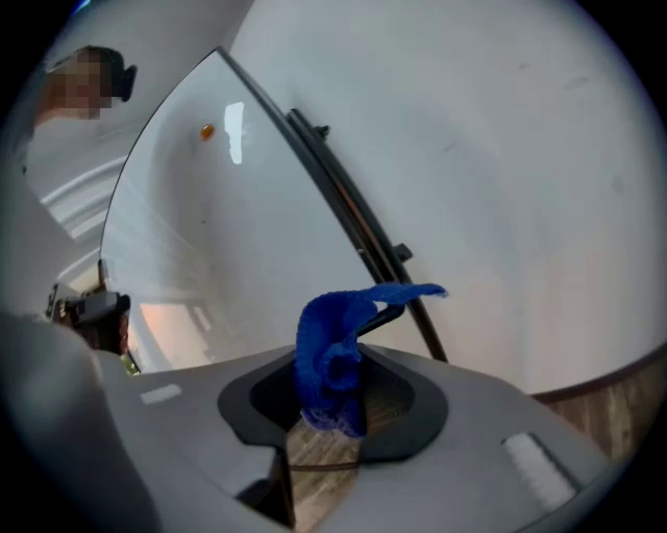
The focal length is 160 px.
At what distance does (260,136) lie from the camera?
19.6 centimetres

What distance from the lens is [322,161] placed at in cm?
18.4

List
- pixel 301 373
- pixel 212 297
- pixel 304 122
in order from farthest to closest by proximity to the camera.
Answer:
pixel 212 297, pixel 304 122, pixel 301 373

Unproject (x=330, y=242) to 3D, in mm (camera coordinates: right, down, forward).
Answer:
(-5, -30, 205)

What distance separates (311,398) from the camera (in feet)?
0.263

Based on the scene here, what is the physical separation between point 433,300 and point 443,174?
0.568 ft

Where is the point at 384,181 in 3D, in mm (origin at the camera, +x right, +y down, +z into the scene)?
(63, -107, 183)

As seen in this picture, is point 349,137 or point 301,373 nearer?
point 301,373

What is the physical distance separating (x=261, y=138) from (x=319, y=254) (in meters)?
0.209

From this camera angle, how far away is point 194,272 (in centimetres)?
24.3

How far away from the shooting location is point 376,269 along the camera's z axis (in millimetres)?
192

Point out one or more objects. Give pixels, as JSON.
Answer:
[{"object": "cloth", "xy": [331, 355]}]

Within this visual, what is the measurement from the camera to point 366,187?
0.608 ft

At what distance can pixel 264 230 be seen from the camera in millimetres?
215

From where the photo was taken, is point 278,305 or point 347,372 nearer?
point 347,372

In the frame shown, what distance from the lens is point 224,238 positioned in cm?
22.5

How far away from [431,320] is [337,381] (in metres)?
0.173

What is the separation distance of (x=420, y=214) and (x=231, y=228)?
0.905 feet
